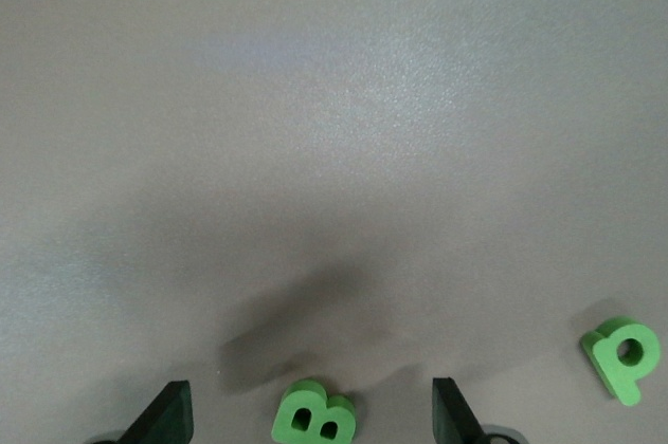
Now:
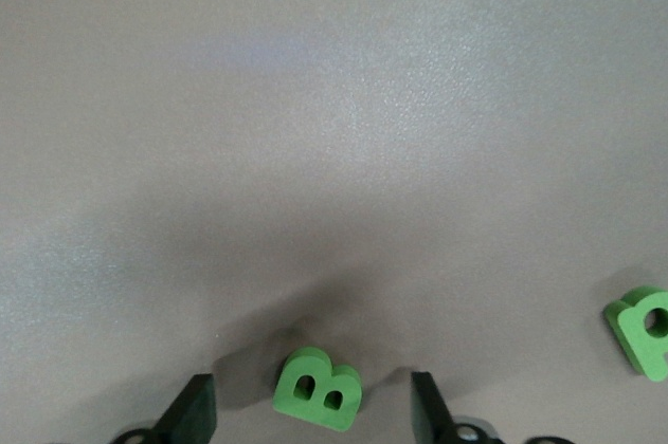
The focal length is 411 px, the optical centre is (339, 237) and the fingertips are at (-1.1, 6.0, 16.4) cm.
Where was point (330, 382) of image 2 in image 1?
[326, 413]
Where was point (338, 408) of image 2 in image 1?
[333, 438]
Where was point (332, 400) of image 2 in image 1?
[328, 430]
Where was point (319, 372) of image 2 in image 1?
[315, 405]
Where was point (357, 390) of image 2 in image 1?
[351, 421]
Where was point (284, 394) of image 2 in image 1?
[282, 426]
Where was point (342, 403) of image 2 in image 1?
[337, 433]
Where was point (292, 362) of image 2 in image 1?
[290, 395]
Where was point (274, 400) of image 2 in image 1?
[273, 428]
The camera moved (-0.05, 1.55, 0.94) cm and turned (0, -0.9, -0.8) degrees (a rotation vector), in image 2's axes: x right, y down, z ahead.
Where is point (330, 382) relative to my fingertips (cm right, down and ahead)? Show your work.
Match in image 1: (326, 413)
Lens distortion: small
With the camera's turn undone = (326, 413) rotated by (0, 0.9, 0.8) degrees = (330, 413)
Disparity in y = 413 − 382 = 31 px
Pixels from centre = 413 − 237 = 176 px
Depth = (focal length × move down − pixels from centre × move ahead) ÷ disparity = (411 × 1.55 − 176 × 0.94) ÷ 31 = (637.05 − 165.44) ÷ 31 = 471.61 ÷ 31 = 15.2 cm
Right of the camera = (x − centre x) × depth ÷ focal length = (330 − 339) × 15.2 ÷ 411 = -0.3 cm
Down from the camera = (y − centre y) × depth ÷ focal length = (382 − 237) × 15.2 ÷ 411 = 5.4 cm
Offset = (right, down, depth) − fingertips = (-0.3, 5.4, 15.2) − (-1.1, 6.0, 16.4) = (0.8, -0.6, -1.2) cm
Between the fingers? yes
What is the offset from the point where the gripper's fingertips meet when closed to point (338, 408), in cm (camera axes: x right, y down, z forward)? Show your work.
Match in image 1: (333, 438)
Lens distortion: small
With the camera's turn undone = (333, 438) rotated by (0, 0.9, 0.8) degrees = (337, 438)
Disparity in y = 438 − 408 = 30 px
Pixels from centre = 438 − 237 = 201 px
Depth = (focal length × move down − pixels from centre × move ahead) ÷ disparity = (411 × 1.55 − 201 × 0.94) ÷ 30 = (637.05 − 188.94) ÷ 30 = 448.11 ÷ 30 = 14.9 cm
Right of the camera = (x − centre x) × depth ÷ focal length = (338 − 339) × 14.9 ÷ 411 = 0.0 cm
Down from the camera = (y − centre y) × depth ÷ focal length = (408 − 237) × 14.9 ÷ 411 = 6.2 cm
Offset = (right, down, depth) − fingertips = (0.0, 6.2, 14.9) − (-1.1, 6.0, 16.4) = (1.1, 0.2, -1.5) cm
Between the fingers? yes
